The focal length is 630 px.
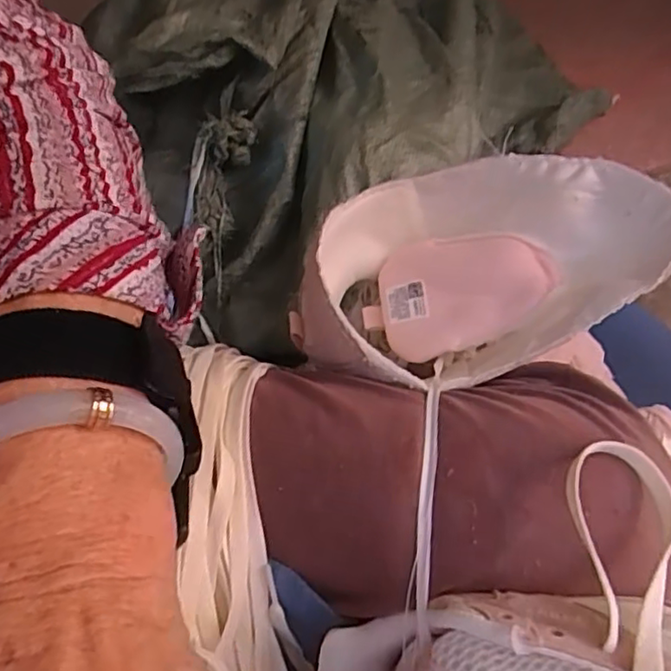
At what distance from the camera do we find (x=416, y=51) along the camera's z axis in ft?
2.399

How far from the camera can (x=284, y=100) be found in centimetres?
69.0

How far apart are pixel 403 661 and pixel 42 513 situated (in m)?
0.170

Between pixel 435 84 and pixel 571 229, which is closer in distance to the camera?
pixel 571 229

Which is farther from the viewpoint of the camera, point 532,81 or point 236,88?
point 532,81

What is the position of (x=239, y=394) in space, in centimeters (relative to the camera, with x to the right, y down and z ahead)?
(-4.8, 2.9, 31.5)

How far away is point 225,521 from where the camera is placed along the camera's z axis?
280 mm

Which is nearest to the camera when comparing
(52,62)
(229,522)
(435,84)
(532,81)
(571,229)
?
(52,62)

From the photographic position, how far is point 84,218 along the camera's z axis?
0.193 meters

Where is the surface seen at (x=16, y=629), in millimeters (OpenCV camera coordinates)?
(-69, 64, 136)

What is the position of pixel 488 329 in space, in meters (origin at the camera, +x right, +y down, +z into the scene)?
(0.090, -0.004, 0.370)

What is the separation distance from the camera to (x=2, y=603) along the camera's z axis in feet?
0.458

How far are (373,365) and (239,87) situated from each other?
0.470 meters

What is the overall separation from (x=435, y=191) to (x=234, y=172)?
0.344 m

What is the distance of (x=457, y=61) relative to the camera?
2.381 ft

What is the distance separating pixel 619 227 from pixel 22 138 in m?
0.314

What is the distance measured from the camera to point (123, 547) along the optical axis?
0.156 meters

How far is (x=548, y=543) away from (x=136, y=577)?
0.160 metres

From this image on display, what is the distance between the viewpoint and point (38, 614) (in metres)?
0.139

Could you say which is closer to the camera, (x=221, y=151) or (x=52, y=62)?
(x=52, y=62)

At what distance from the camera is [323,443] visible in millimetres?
283

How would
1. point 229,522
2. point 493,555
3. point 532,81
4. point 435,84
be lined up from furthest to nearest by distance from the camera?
1. point 532,81
2. point 435,84
3. point 229,522
4. point 493,555

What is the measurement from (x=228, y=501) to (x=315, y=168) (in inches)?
17.15
